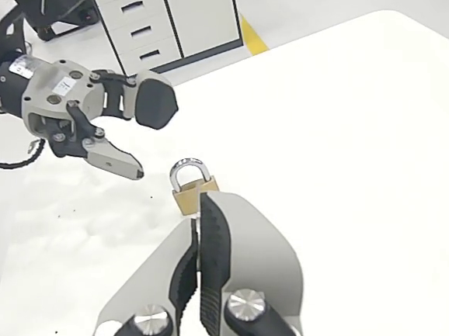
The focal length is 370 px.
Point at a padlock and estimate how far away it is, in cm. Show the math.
Pixel: (187, 194)
Edges: (173, 194), (211, 176)
Apparent span = sqrt((211 - 173)^2 + (194 - 176)^2) = 42 px
Actual span: about 4.1 cm
Distance from the camera = focal length * actual span / apparent span = 370 * 4.1 / 42 = 36.1 cm
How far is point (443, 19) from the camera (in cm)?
186.8
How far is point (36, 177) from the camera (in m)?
0.541
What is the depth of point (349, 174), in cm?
35.3
